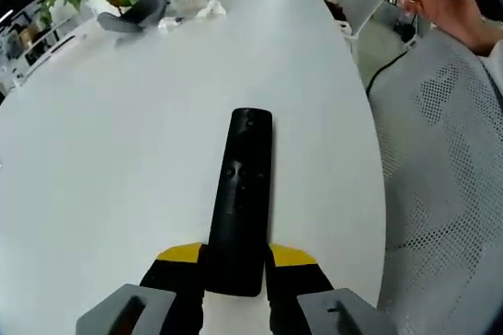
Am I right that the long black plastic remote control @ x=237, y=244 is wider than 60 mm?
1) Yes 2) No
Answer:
2
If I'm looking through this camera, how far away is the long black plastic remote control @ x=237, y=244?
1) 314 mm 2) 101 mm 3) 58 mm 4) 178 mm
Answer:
2
